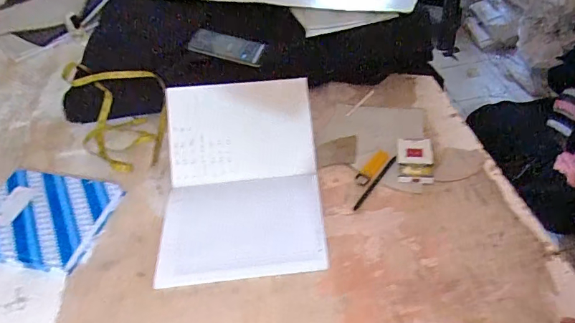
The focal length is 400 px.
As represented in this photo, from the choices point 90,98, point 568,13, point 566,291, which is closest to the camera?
point 566,291

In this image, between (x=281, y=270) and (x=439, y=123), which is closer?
(x=281, y=270)

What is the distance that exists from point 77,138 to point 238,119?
13.91 inches

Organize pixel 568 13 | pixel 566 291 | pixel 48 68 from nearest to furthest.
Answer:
pixel 566 291, pixel 48 68, pixel 568 13

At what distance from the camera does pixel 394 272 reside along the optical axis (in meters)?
0.566

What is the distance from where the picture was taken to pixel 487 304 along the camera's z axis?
514 mm

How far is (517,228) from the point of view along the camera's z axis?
0.587 meters

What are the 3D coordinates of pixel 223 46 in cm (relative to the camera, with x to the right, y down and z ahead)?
(-14.3, -26.3, 93.8)

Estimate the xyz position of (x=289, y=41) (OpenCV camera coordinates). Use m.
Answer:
(0.007, -0.282, 0.953)

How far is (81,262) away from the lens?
2.071 feet

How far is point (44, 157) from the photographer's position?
2.692 ft

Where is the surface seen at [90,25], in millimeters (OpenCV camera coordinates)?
(-482, -336, 1043)

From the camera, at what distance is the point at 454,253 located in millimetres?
573

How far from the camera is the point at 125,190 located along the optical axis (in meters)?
0.717

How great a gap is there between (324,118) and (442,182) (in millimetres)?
261

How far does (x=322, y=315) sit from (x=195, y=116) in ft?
1.271

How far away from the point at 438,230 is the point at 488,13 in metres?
2.169

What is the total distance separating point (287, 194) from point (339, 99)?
0.848 ft

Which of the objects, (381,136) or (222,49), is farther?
(222,49)

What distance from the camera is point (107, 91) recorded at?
842 mm

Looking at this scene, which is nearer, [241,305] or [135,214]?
[241,305]

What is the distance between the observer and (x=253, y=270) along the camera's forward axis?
0.585m

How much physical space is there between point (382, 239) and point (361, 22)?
0.497m
